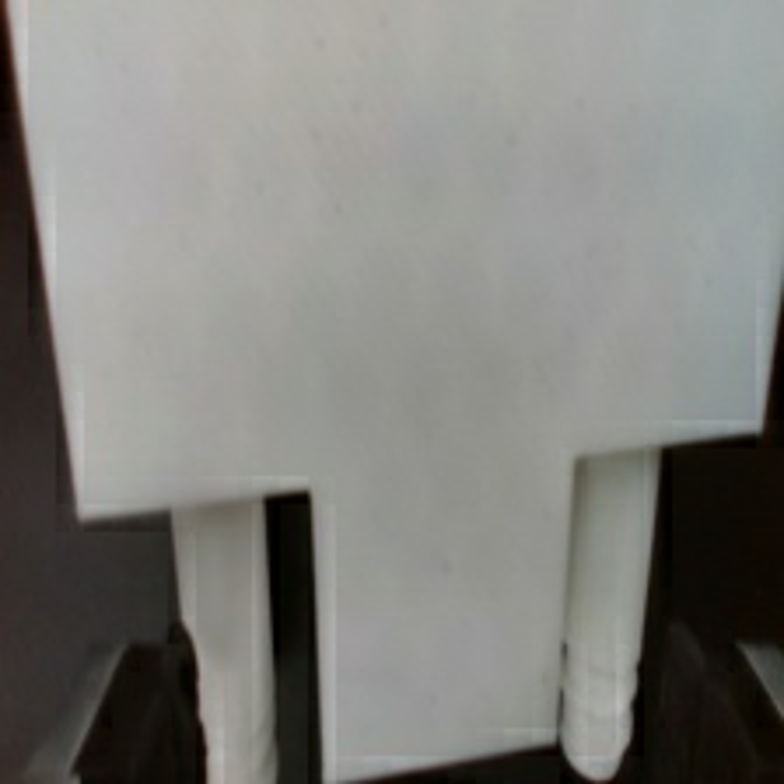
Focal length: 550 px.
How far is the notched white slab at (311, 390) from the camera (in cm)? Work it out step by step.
True span ≈ 10.3 cm
Edges: (64, 390), (757, 390)
Apparent span = 757 − 64 = 693 px
Distance = focal length × true span ÷ apparent span = 550 × 10.3 ÷ 693 = 8.2 cm
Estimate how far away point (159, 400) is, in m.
0.07
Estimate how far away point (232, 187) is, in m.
0.07
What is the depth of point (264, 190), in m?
0.07
